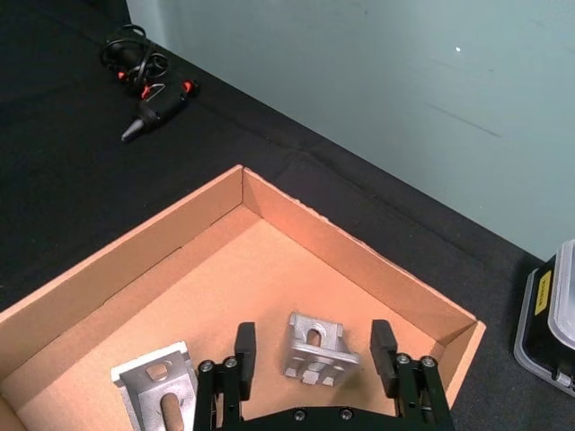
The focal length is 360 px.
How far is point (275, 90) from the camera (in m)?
0.782
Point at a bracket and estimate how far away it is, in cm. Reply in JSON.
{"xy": [314, 348], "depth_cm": 18.1}
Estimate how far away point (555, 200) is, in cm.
51.5
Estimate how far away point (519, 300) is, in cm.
27.0
